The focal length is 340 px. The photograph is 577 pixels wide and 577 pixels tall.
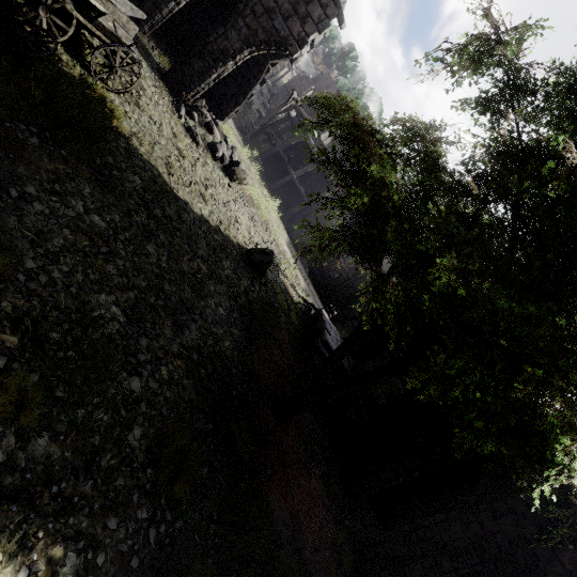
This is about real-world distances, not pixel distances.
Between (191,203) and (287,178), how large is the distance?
649 inches

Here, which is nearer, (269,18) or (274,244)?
(269,18)

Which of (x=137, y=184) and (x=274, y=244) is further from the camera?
(x=274, y=244)

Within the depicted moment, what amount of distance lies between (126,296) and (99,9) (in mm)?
6387

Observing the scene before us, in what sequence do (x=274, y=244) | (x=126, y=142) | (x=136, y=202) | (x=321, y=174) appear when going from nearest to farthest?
(x=136, y=202)
(x=126, y=142)
(x=274, y=244)
(x=321, y=174)

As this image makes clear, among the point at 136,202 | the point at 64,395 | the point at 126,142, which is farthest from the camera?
the point at 126,142

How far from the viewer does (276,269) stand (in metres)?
16.2

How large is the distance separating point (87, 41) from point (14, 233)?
23.5ft

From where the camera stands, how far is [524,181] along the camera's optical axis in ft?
20.3

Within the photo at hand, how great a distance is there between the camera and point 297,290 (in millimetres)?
19156

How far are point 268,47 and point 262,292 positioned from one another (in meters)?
8.98

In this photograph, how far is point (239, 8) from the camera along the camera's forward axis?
37.9 ft

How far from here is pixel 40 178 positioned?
5282mm

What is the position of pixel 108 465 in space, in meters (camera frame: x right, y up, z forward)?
(-2.31, -2.25, 4.39)

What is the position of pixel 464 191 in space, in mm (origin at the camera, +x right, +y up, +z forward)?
(3925, 2197, 7789)

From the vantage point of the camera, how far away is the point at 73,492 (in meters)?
3.87

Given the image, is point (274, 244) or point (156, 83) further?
point (274, 244)

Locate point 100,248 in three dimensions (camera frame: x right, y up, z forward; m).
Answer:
(-3.34, 0.72, 5.87)

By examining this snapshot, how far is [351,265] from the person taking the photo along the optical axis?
28792mm

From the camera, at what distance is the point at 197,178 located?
11454 mm

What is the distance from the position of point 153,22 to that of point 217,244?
9.12m

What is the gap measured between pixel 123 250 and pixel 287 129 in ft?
93.2

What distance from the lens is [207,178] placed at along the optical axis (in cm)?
1244
